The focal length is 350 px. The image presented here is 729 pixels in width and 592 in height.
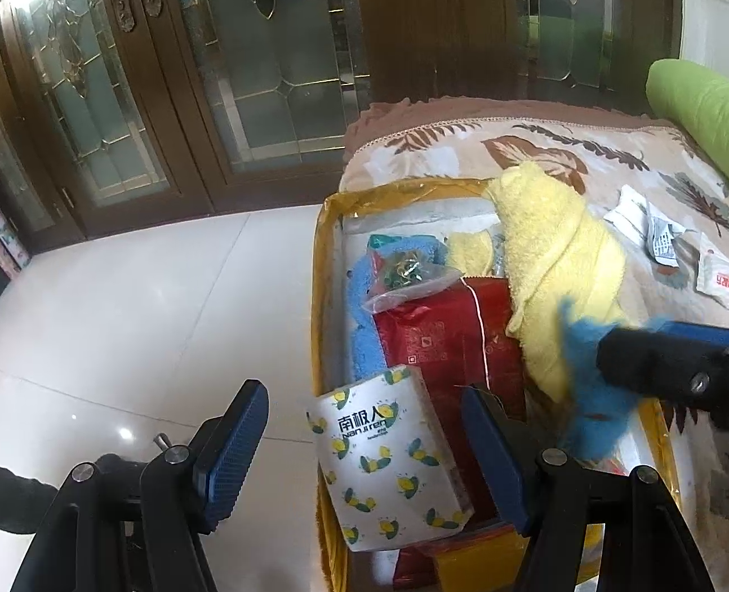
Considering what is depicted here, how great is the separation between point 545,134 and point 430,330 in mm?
424

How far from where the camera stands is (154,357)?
78.8cm

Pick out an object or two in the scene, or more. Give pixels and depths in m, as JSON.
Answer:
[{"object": "gold-rimmed storage bag", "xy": [324, 296], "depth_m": 0.219}, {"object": "red packet", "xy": [441, 341], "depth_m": 0.161}, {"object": "light blue towel", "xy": [363, 329], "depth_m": 0.190}, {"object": "blue cloth", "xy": [594, 397], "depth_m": 0.116}, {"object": "white tissue pack", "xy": [391, 453], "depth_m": 0.124}, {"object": "yellow towel", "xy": [554, 250], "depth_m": 0.145}]

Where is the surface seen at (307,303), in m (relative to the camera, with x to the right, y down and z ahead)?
(-0.139, 0.018, 0.849)

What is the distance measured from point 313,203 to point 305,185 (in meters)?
0.074

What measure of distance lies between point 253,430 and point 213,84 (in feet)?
3.630

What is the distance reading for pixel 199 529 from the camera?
59 millimetres

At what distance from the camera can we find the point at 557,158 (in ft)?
1.150

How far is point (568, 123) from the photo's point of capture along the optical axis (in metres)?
0.454

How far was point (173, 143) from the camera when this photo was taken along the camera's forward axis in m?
0.991

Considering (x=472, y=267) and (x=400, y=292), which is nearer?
(x=400, y=292)

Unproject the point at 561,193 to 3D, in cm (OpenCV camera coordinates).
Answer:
(10.3, -5.4, 15.5)

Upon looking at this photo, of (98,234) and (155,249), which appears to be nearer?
(155,249)

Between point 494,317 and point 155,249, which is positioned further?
point 155,249

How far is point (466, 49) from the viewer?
72.8cm

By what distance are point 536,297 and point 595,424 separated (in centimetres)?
6.6

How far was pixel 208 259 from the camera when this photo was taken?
3.398ft

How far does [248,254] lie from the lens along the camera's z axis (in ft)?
3.338
